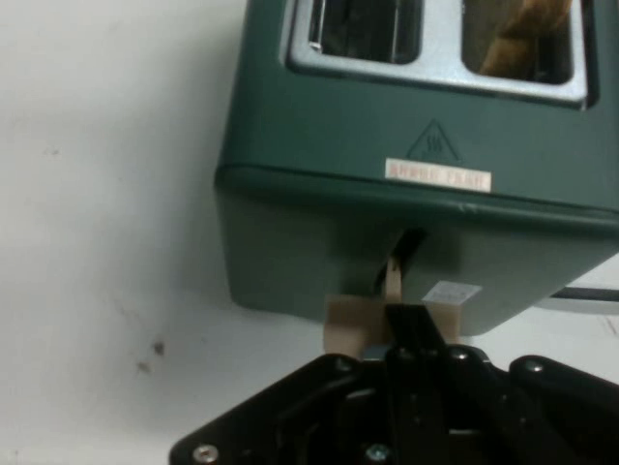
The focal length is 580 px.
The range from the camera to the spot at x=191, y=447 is 10.5 cm.
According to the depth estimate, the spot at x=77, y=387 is 29.9 cm from the camera.
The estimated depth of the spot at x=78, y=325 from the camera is 31.0 cm.
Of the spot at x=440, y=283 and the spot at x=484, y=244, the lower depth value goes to the spot at x=484, y=244.
